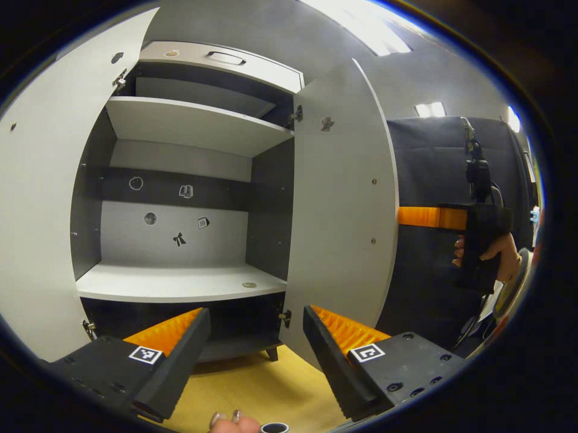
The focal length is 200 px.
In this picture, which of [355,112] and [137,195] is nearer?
[355,112]

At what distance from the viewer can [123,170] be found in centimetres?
40.2

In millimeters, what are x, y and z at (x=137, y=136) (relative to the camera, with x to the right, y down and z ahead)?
(-436, -284, 395)

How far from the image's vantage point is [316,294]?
1.236 feet

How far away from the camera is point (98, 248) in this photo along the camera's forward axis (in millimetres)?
323

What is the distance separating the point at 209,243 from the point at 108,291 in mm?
387

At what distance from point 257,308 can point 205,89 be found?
818 millimetres

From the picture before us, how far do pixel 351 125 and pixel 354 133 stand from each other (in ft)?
0.069

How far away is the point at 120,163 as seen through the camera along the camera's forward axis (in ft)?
1.292

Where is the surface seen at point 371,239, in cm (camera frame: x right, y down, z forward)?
(14.1, 4.3, 30.2)

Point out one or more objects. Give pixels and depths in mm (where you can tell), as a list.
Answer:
- open cabinet (183, 199): 531 mm
- yellow wooden counter (256, 391)

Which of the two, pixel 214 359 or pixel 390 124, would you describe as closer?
pixel 214 359

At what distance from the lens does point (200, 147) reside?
0.550 m

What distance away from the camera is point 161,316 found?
43.7cm

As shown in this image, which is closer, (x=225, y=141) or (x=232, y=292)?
(x=232, y=292)

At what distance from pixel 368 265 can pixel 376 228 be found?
7.0 cm

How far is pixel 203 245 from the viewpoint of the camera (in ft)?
1.880

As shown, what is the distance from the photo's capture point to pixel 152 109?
0.948 feet
